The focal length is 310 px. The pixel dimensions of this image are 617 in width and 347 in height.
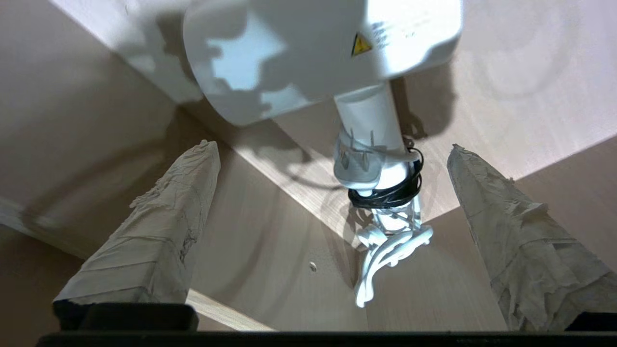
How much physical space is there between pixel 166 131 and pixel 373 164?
12.7cm

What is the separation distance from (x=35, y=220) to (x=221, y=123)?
122 millimetres

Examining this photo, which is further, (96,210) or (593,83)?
(593,83)

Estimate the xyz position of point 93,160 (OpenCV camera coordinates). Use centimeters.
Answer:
(-10.4, -0.5, 15.1)

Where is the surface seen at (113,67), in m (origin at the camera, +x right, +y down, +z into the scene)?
(-0.115, -0.062, 0.184)

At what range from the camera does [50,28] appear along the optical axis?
0.544 feet

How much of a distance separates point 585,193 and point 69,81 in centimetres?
32.8

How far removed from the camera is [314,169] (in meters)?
0.250

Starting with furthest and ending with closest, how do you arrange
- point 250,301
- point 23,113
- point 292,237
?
point 292,237 > point 250,301 > point 23,113

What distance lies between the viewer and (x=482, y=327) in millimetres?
221

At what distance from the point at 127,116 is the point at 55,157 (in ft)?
0.146

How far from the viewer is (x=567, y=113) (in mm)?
204

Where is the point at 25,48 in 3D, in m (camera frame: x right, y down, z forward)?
(-0.137, -0.060, 0.151)

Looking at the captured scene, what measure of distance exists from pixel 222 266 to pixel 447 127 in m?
0.175

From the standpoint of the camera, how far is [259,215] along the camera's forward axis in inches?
8.71

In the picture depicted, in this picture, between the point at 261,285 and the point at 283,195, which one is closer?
the point at 261,285

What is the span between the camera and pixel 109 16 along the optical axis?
0.177m

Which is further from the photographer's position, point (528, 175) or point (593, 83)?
point (528, 175)

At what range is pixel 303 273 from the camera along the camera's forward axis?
22.7 cm

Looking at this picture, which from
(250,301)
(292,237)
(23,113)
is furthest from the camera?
(292,237)

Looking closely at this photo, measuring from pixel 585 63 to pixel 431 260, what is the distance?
0.580 ft

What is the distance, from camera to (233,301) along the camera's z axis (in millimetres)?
173

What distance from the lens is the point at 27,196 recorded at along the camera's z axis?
12.5 cm
